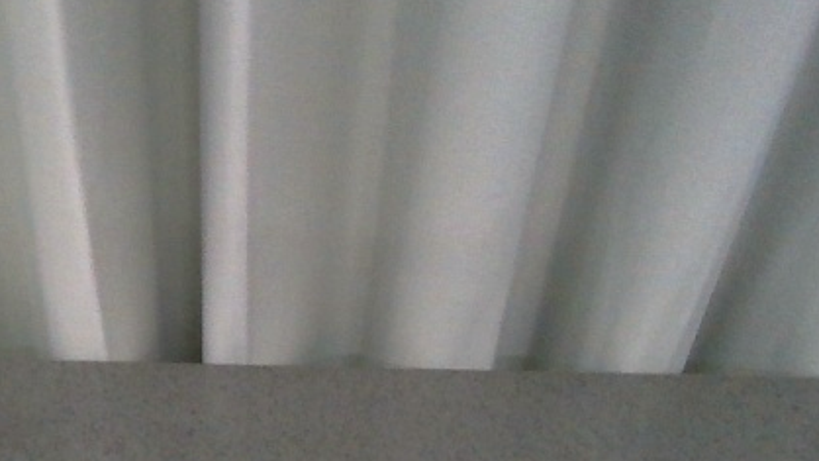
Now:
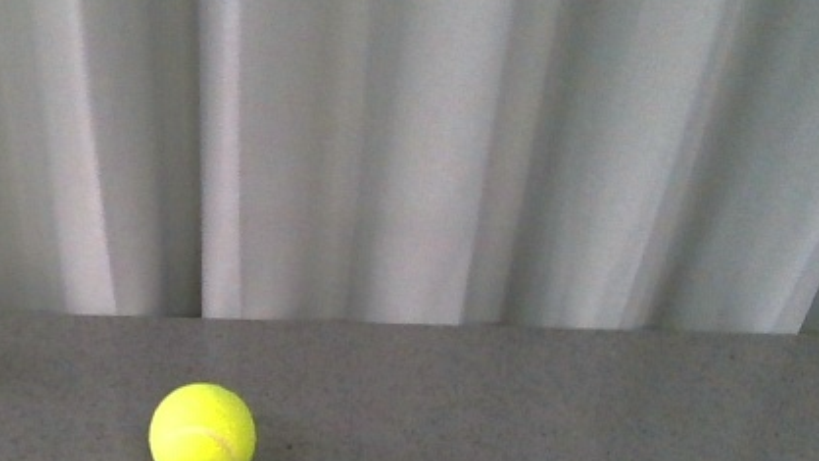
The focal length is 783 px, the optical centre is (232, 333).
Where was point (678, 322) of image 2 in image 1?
[730, 363]
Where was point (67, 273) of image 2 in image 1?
[51, 315]
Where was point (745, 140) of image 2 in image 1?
[817, 165]
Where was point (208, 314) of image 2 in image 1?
[210, 359]
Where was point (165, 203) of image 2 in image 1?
[161, 236]
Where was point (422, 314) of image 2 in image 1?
[448, 358]
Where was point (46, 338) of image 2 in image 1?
[28, 390]
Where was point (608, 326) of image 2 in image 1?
[656, 370]
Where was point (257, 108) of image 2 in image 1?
[268, 135]
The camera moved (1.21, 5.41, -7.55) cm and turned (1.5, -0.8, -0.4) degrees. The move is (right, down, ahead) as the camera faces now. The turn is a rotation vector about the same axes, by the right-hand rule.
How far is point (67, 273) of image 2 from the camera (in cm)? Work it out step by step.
In image 1: (51, 315)
Lens distortion: small
Corrected for the turn = (51, 315) rotated by (-1.5, 0.8, 0.4) degrees = (63, 334)
Parallax in y = 334 - 273 = 61 px
Pixels from centre = 334 - 333 = 1 px
Depth = (focal length * move down - pixels from centre * move ahead) / parallax = (783 * 5.41 - 1 * (-7.55)) / 61 = (4236.03 - (-7.55)) / 61 = 4243.58 / 61 = 69.6 cm
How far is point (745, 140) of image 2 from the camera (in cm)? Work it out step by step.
In image 1: (817, 165)
Lens distortion: too large to triangulate
Depth by eye: about 63.6 cm
